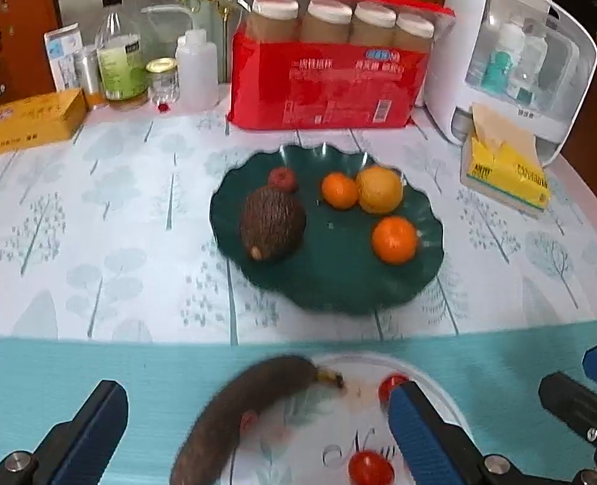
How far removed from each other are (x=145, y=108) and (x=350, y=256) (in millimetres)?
422

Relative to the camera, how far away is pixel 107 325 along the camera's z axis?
286 mm

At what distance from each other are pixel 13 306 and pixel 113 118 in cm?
35.7

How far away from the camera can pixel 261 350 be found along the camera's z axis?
291 millimetres

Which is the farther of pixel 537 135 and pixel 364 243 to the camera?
pixel 537 135

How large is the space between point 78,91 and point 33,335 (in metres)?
0.422

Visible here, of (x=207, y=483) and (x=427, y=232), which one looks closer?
(x=207, y=483)

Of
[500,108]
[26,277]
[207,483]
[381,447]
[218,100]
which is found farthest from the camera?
[218,100]

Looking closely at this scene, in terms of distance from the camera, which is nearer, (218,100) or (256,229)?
(256,229)

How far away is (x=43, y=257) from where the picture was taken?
1.065 ft

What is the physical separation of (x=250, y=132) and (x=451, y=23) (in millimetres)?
359

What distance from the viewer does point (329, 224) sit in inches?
15.42

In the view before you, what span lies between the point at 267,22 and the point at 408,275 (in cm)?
31.8

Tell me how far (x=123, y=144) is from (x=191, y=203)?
0.174 metres

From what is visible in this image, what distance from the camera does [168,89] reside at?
0.544m

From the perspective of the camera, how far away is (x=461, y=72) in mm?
475

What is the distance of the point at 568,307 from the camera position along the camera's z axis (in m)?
0.368

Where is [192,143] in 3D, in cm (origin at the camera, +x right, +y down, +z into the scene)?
(-14.0, -13.7, 48.0)

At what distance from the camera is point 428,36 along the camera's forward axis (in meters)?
0.443

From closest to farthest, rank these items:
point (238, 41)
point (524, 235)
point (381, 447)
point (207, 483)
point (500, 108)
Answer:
point (207, 483), point (381, 447), point (238, 41), point (524, 235), point (500, 108)

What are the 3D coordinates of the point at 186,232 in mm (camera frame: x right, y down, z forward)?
(-114, -12, 369)

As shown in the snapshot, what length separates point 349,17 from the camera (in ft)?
1.329

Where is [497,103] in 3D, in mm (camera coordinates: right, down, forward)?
(301, -214, 476)
